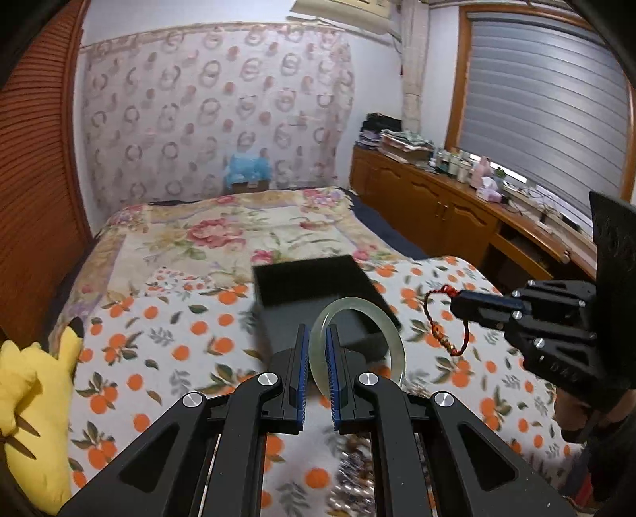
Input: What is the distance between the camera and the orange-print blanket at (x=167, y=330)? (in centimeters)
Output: ~25.2 cm
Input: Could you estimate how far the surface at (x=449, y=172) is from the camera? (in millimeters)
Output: ~1548 mm
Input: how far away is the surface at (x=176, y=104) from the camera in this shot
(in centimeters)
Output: ~128.8 cm
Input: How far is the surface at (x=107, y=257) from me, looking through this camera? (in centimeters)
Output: ~69.0 cm
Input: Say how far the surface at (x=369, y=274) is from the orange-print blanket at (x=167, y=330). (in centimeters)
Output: ~30.1 cm
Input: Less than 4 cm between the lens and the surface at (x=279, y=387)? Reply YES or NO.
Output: NO
